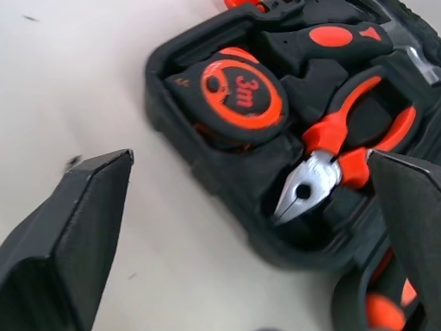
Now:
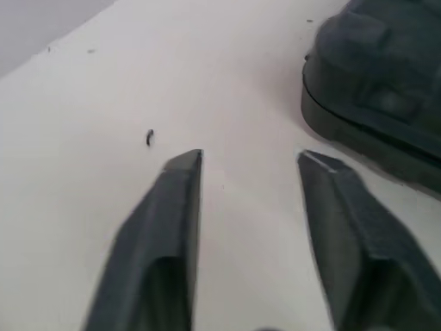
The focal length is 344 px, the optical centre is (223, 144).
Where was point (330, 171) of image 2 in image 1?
on the gripper
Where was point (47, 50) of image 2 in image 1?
out of view
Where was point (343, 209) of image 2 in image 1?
on the gripper
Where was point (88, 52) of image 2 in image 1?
[25, 25]
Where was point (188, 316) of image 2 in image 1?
on the gripper
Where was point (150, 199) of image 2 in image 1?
on the gripper
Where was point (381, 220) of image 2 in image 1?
on the gripper
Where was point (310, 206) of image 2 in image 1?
on the gripper
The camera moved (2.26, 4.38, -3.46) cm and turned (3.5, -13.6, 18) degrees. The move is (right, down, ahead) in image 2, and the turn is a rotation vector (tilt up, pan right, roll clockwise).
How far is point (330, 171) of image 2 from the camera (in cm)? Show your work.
Same point in image 1: it moves with the camera, so can't triangulate
Depth ≈ 8.0 cm
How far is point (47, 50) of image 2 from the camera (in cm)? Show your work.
Same point in image 1: out of view, so can't triangulate
Depth ≈ 25.6 cm
